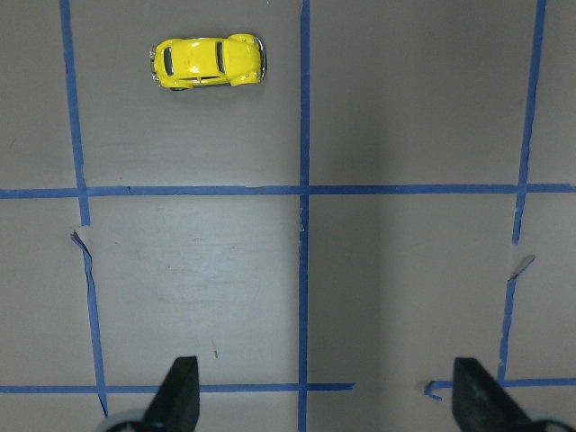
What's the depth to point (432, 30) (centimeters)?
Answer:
About 43.0 centimeters.
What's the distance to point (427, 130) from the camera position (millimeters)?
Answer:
About 450 millimeters.
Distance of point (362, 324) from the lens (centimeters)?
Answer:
About 49.4 centimeters.
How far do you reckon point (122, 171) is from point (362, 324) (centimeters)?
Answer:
About 32.2 centimeters.
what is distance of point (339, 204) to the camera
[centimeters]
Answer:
About 46.4 centimeters.
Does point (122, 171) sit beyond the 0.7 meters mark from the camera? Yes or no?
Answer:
No.
